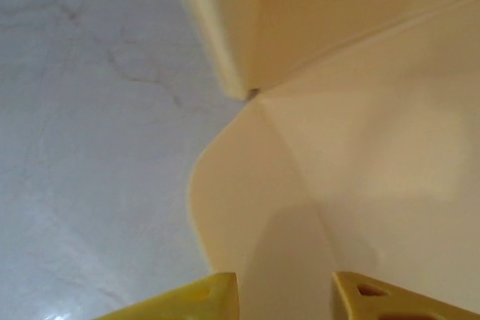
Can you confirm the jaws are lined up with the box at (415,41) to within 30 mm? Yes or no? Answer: No
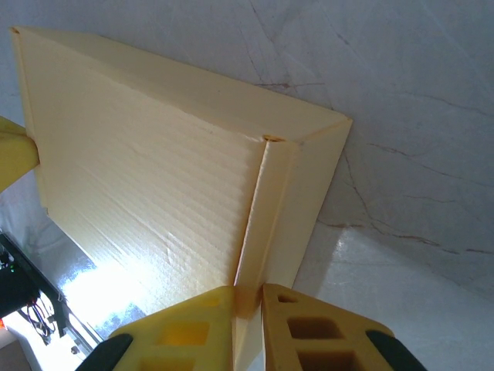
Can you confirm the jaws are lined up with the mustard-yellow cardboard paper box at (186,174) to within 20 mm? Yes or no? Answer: No
